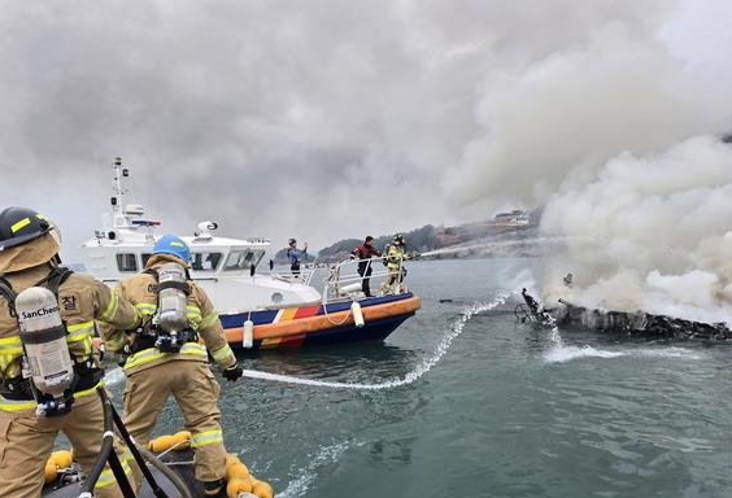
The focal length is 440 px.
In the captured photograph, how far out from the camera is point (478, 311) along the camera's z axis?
63.2 feet

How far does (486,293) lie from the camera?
29.2 m

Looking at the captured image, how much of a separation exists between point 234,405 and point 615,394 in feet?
21.6

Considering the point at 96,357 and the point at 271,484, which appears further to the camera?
the point at 271,484

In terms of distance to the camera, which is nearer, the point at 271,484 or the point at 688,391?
the point at 271,484

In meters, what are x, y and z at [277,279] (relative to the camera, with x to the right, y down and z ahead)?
(-2.64, 0.92, 13.13)

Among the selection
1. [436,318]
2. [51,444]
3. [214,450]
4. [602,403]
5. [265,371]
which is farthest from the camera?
[436,318]

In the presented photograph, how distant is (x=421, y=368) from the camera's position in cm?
991

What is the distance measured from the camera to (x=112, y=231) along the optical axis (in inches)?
483

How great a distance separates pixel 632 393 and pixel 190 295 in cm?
744

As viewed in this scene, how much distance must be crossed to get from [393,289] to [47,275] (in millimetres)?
10947

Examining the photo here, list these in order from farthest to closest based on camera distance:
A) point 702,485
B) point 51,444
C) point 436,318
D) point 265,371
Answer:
point 436,318 > point 265,371 > point 702,485 > point 51,444

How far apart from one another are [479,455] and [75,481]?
4216 mm

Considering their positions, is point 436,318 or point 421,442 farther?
point 436,318

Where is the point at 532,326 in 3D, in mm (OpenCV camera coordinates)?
(5647, 2628, 14778)

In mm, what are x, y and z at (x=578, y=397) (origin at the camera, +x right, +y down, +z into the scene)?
(3584, 2516, 7346)

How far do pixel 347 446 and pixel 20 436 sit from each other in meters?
4.10

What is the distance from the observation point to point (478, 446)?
563 cm

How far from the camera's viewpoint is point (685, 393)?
734 cm

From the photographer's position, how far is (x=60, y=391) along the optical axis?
2.30m

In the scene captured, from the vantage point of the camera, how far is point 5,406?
239cm

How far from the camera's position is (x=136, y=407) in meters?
3.25

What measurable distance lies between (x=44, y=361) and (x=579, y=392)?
783 cm
